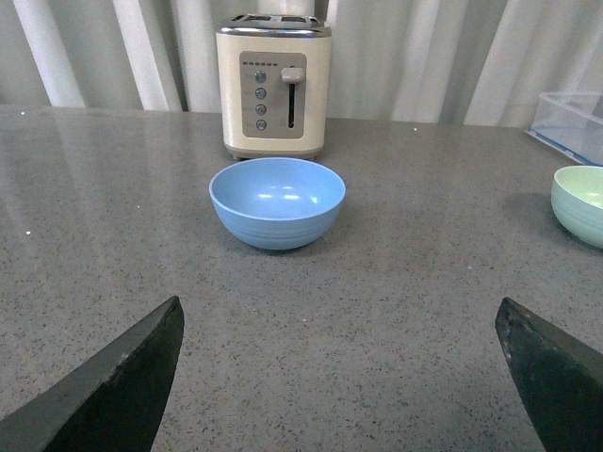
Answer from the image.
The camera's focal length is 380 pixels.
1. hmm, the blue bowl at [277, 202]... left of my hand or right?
left
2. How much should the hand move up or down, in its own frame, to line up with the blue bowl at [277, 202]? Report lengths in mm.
125 down
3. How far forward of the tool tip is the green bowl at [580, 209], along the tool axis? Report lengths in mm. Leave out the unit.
274
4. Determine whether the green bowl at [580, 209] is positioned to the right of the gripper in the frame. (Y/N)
Y
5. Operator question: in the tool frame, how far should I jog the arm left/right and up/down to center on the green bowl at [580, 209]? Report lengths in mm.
287 to the right and 107 down
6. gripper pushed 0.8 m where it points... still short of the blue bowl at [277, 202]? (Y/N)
N
